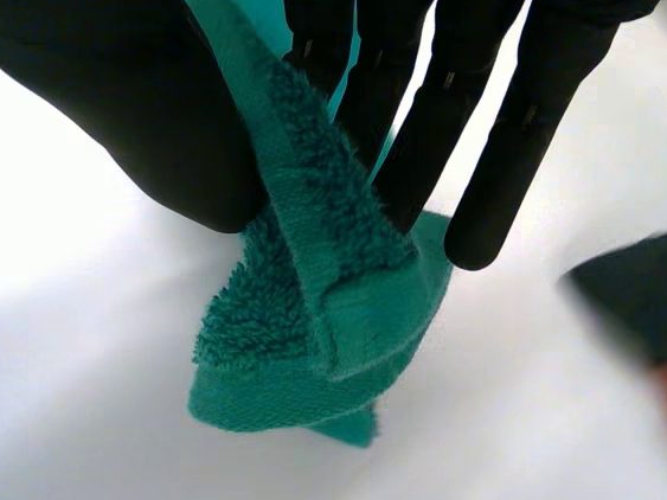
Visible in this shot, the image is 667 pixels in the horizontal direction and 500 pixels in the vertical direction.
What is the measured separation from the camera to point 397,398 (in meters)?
0.320

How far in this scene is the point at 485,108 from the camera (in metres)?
0.404

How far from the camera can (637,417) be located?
1.208 feet

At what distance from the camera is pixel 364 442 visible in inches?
12.11

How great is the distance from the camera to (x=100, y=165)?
30.4 cm

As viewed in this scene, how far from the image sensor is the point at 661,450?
0.367m
